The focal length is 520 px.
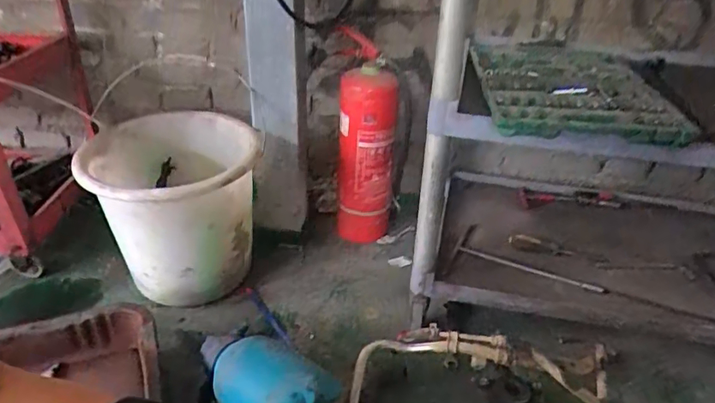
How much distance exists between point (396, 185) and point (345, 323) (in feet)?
1.321

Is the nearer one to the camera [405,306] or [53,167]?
[405,306]

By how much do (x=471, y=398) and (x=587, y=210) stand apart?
0.550 metres

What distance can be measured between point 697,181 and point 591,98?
746 mm

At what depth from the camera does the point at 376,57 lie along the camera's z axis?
3.599 feet

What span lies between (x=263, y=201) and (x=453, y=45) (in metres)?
0.602

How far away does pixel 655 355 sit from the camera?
926mm

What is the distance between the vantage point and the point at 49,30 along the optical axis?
3.592 ft

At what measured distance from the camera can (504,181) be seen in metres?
1.251

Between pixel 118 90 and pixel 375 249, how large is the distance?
73.5 cm

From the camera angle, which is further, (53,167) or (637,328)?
(53,167)

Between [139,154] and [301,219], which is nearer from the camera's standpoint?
[139,154]

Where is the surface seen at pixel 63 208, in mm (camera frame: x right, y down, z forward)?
(-637, 16, 1119)

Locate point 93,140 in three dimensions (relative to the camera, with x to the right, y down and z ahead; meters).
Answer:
(-0.531, -0.124, 1.040)

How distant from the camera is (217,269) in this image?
97.4 cm

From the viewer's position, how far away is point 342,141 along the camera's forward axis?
115.1 cm

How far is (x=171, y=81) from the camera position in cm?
111.7

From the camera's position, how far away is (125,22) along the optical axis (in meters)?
1.052

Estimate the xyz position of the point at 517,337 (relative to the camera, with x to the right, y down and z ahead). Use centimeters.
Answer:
(30.6, 26.0, 98.9)

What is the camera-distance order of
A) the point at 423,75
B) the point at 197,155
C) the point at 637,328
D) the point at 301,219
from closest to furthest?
the point at 637,328 < the point at 197,155 < the point at 423,75 < the point at 301,219

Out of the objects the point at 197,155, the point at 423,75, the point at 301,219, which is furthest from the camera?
the point at 301,219

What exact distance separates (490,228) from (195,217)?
601mm

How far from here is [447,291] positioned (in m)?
0.943
